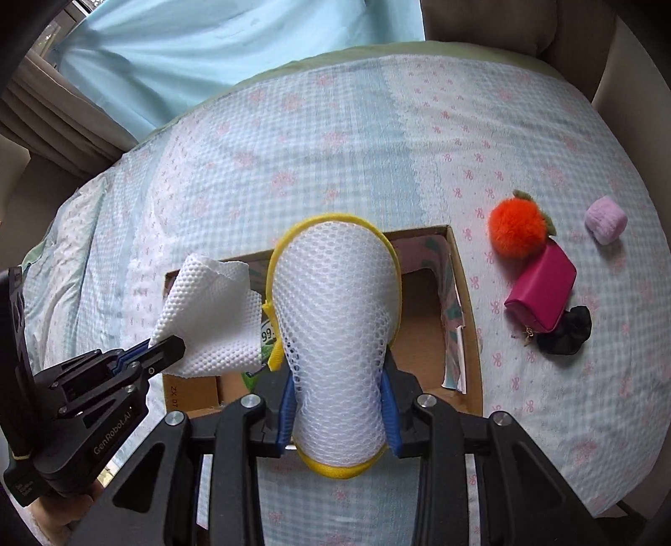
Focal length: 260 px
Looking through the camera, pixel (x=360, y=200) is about 13.1 in away.
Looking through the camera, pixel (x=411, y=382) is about 3.4 in away.
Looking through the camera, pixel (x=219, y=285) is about 7.1 in away.
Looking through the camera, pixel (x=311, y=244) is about 4.2 in away.
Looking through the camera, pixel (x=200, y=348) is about 7.0 in away.
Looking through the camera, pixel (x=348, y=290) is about 4.0 in away.
